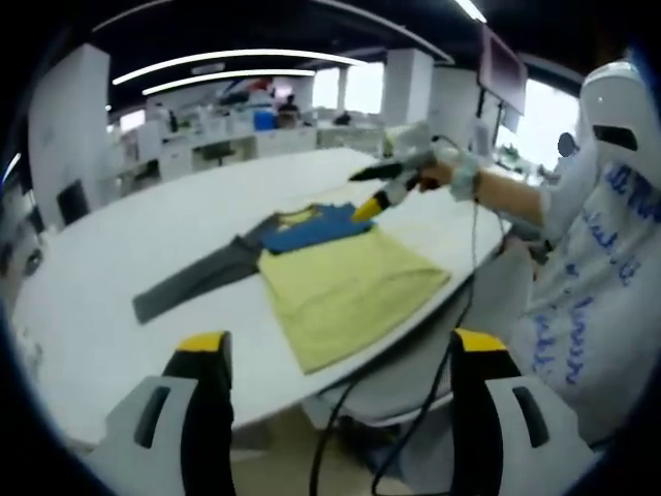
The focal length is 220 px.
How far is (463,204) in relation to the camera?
2.677 feet

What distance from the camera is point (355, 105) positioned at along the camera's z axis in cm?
504.7

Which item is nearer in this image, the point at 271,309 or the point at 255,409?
the point at 255,409

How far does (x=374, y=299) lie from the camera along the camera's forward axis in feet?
1.308

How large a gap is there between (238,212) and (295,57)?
6.173m

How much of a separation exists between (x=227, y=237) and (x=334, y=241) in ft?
0.923

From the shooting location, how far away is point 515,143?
2.271m

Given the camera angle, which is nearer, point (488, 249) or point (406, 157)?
point (406, 157)

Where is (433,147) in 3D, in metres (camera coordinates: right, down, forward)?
(0.155, -0.156, 0.314)

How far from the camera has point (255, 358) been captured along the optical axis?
283 millimetres

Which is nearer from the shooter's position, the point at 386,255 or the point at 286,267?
the point at 286,267

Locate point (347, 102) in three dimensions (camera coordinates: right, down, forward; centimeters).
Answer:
(22.9, -384.6, 519.3)

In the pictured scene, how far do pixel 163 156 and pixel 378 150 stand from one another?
2592mm

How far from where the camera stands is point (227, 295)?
377mm

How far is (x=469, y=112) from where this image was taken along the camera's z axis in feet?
11.578

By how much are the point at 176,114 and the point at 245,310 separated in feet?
21.852

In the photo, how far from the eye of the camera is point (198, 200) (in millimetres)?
694

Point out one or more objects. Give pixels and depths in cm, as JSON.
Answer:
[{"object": "white table", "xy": [155, 238], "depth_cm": 49.1}, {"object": "blue garment", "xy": [310, 227], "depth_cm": 57.7}]
